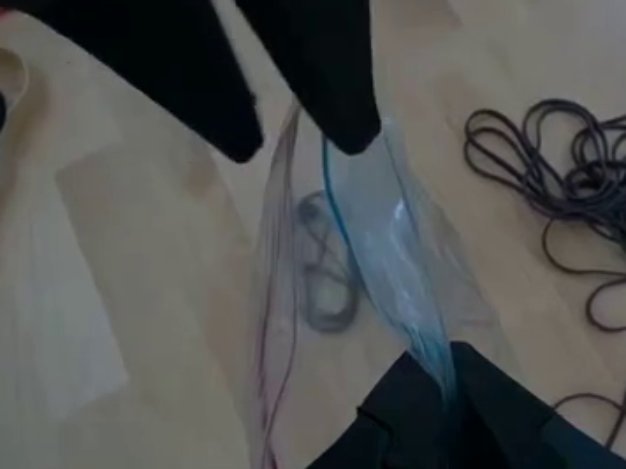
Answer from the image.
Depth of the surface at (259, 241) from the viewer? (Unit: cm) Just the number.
31.8
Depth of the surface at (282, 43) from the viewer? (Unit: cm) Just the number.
11.4
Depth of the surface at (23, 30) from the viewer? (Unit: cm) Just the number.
39.4
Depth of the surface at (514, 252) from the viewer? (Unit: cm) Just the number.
29.2
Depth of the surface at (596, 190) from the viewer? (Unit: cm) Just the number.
29.4
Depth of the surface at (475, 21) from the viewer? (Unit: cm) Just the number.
34.9
